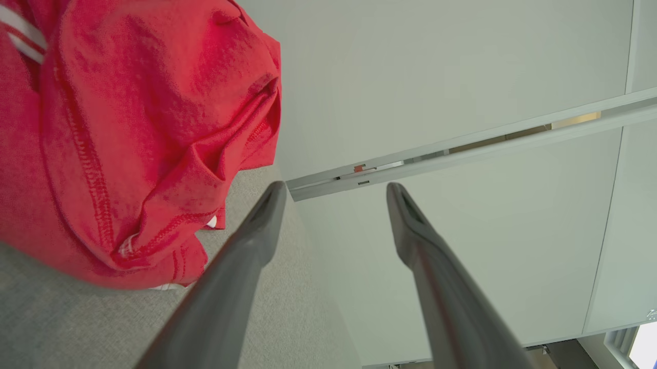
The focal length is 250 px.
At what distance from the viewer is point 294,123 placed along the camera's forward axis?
0.73m

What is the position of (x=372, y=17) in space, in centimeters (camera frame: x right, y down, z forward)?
(10.9, -39.2, 60.9)

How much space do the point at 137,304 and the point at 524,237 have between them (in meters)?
1.01

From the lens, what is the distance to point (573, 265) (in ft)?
2.73

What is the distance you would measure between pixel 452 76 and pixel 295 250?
0.59 meters

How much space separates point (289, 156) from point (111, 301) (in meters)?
0.64

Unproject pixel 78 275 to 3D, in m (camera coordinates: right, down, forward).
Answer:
(-0.118, 0.047, 0.113)

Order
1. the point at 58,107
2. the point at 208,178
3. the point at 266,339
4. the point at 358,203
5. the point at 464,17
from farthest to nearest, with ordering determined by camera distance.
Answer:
1. the point at 358,203
2. the point at 464,17
3. the point at 266,339
4. the point at 208,178
5. the point at 58,107

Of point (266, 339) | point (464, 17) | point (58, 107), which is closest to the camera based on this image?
point (58, 107)

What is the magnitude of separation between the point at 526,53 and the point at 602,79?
22.8 cm

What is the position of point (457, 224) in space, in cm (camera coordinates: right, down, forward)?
(42.0, 15.6, 80.8)

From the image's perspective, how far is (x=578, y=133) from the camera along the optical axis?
2.193 ft

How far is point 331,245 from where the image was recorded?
87.9 centimetres

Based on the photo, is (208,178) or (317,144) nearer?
(208,178)

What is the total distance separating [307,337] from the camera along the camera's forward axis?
1.254 ft

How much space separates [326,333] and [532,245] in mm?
765

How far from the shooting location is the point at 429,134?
0.71 meters

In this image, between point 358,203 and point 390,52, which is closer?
point 390,52

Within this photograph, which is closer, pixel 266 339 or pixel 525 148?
pixel 266 339

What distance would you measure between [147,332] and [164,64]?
16.7cm

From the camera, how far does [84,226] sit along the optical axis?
0.11 meters

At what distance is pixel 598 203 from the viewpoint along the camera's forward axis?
2.423 ft

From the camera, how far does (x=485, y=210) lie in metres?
0.78
